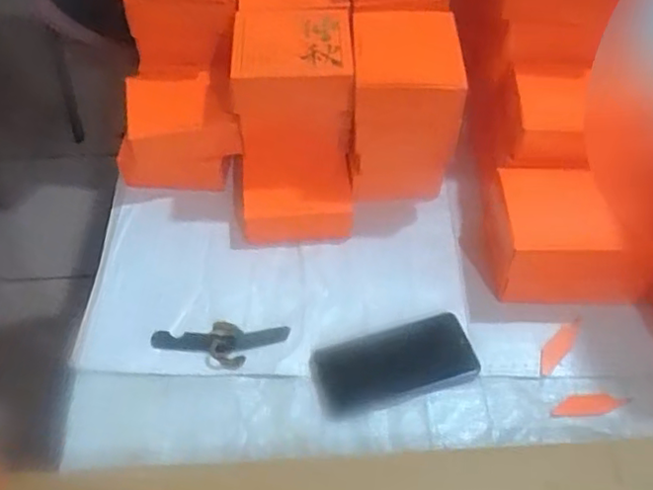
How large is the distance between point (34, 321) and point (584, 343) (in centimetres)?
121.3

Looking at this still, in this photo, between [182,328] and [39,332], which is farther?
[39,332]

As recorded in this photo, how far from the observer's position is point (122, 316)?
70.0 cm

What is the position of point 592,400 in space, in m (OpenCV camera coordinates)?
(0.272, 0.159, 0.657)

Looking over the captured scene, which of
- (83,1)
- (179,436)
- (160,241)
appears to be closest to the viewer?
(179,436)

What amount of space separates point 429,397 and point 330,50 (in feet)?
1.219

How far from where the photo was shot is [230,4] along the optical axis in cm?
73.6

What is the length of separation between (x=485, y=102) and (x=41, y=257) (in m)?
1.192

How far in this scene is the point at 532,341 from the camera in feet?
2.268

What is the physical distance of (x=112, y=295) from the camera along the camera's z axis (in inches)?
28.18

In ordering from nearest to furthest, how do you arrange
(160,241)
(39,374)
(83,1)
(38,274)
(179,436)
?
(179,436) → (160,241) → (83,1) → (39,374) → (38,274)

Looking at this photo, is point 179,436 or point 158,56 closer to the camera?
point 179,436

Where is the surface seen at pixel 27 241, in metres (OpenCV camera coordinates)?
(-0.742, -0.009, 1.593)

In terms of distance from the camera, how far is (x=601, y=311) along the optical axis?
707mm

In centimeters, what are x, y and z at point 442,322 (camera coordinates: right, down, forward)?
(12.7, 8.5, 70.8)

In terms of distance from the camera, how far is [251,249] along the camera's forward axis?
760 mm

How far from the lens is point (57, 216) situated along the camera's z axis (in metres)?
1.629

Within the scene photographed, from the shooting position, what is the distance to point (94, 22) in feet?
4.073

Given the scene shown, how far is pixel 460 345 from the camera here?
0.684 m

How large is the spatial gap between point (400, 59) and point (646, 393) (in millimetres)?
467

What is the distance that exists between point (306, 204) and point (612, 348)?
1.207ft

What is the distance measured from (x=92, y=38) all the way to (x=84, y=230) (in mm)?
469

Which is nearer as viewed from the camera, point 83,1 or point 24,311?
point 83,1
